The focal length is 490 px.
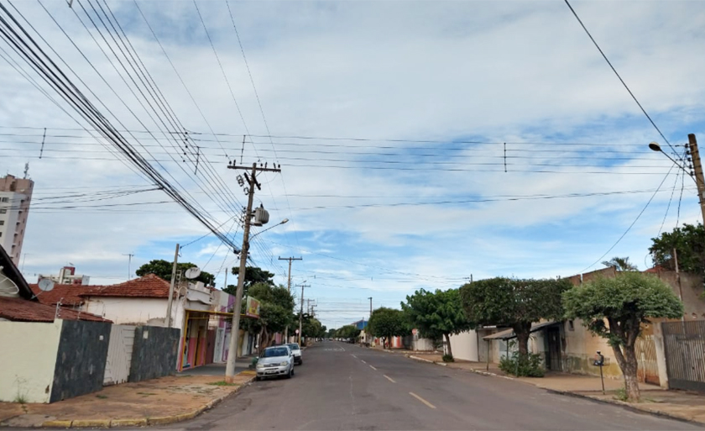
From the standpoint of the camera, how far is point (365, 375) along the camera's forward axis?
24.6m

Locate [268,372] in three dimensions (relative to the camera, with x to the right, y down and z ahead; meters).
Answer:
(-4.09, 7.62, 23.64)

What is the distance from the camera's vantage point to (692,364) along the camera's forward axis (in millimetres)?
16797

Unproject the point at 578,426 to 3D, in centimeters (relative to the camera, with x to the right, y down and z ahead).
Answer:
(489, 455, 1052)

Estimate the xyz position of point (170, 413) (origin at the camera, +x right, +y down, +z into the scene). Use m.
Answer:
(-4.52, 4.93, 12.12)

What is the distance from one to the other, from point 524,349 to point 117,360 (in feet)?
64.7

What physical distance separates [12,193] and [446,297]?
68559 millimetres

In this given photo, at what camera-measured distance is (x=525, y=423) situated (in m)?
10.7

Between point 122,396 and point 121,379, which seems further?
point 121,379

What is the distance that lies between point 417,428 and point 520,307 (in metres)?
17.1

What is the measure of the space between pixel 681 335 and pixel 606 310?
4.32 m

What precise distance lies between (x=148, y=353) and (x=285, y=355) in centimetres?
695

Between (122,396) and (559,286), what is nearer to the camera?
(122,396)

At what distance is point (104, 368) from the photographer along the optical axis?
1655 cm

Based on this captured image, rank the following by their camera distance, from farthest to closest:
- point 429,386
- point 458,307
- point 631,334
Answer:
point 458,307
point 429,386
point 631,334

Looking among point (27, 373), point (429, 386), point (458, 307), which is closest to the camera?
point (27, 373)

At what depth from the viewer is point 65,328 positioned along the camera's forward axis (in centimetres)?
1396

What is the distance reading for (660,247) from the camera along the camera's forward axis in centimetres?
2830

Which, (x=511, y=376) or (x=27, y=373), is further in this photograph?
(x=511, y=376)

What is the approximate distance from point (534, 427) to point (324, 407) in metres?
5.45

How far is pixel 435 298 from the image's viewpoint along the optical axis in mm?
41438

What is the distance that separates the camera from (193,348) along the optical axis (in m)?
30.3

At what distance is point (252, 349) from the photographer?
55.9m
